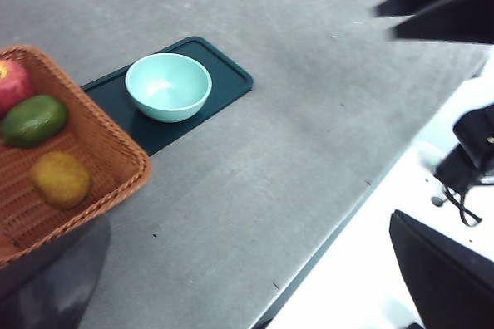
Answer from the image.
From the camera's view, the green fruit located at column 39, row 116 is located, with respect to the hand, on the left.
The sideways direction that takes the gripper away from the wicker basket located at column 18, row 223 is right.
